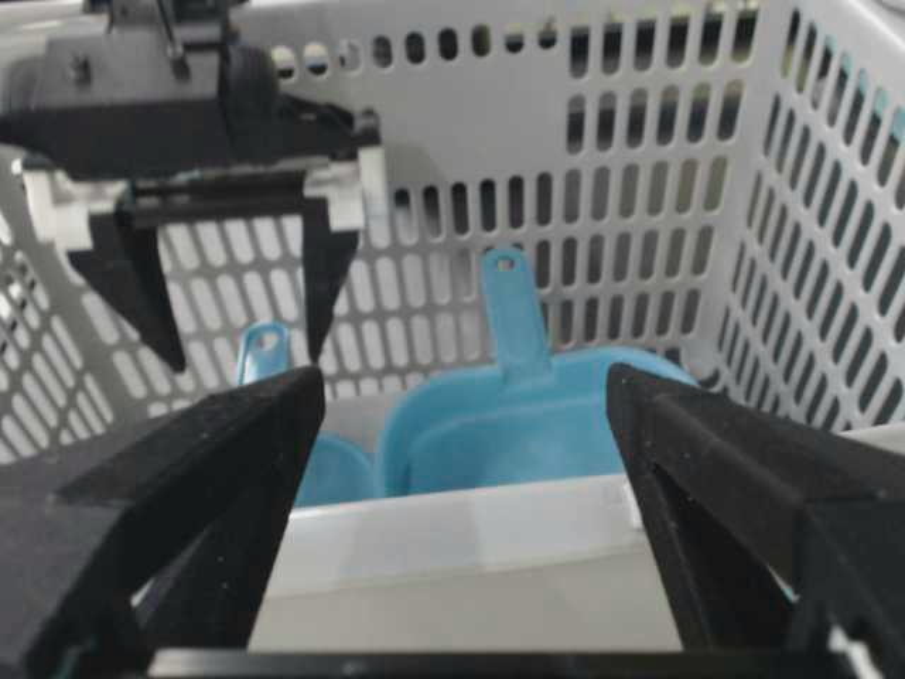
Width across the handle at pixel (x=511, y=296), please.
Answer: Around 2.4cm.
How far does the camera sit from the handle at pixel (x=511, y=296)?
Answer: Around 43.8cm.
